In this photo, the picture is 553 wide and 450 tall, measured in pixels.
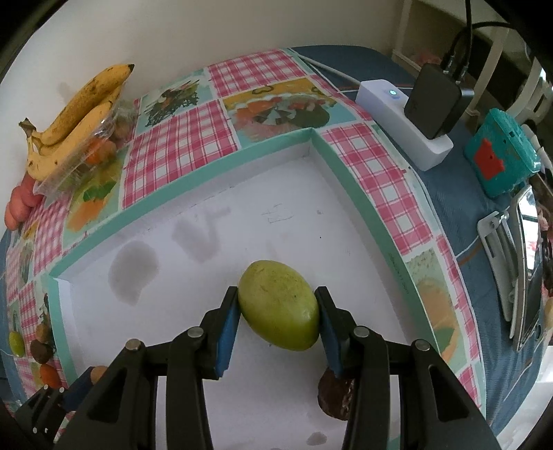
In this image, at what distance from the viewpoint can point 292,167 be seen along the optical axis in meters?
0.15

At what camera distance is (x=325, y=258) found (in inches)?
5.17

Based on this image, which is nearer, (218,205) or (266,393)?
(266,393)

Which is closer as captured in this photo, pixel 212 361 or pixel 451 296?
pixel 212 361

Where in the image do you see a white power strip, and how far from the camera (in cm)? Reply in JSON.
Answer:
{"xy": [404, 121], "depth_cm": 14.4}

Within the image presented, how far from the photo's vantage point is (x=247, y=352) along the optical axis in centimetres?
11.6

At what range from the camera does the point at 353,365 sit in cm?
6.0

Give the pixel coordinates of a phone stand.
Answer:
(512, 270)

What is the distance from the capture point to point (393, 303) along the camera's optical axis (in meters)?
0.12

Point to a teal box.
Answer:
(501,156)

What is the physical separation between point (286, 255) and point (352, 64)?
1.004 feet

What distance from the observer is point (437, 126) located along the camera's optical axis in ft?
0.39

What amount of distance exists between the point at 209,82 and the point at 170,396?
1.040ft

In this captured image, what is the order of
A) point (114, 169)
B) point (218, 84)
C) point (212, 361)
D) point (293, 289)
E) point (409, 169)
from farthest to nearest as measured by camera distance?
point (218, 84) → point (114, 169) → point (409, 169) → point (293, 289) → point (212, 361)

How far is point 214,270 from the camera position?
0.439 ft

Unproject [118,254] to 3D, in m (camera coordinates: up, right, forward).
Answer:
(-0.014, -0.132, 0.142)

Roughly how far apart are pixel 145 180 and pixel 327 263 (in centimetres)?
17.0

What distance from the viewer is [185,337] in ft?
0.23

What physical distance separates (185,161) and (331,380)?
7.49 inches

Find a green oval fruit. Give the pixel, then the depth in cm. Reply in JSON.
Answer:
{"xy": [279, 305], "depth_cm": 8.8}

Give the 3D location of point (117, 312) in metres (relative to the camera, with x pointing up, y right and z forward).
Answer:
(-0.060, -0.127, 0.128)
